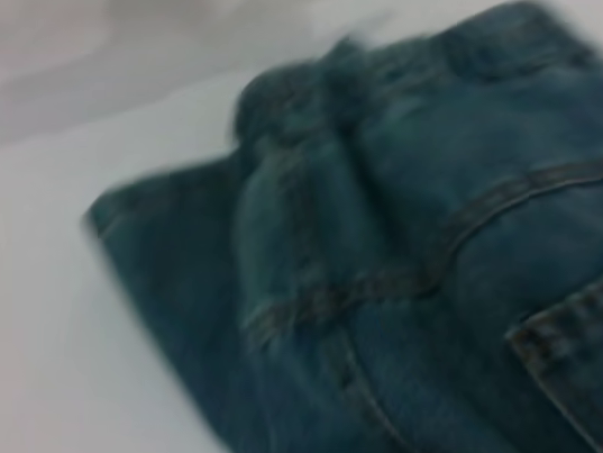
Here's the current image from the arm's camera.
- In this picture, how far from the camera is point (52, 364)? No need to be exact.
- That's 316 millimeters.
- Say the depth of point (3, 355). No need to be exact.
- Looks like 326 millimeters.
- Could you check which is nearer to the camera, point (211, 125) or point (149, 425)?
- Closer: point (149, 425)
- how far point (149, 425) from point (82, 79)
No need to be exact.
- Looks like 236 millimeters.
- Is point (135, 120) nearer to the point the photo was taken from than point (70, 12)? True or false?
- true
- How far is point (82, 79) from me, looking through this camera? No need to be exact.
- I'd estimate 428 millimeters.
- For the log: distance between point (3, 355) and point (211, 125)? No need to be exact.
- Best guess: 156 millimeters.
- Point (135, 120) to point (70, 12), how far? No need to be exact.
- Straight line: 128 millimeters.
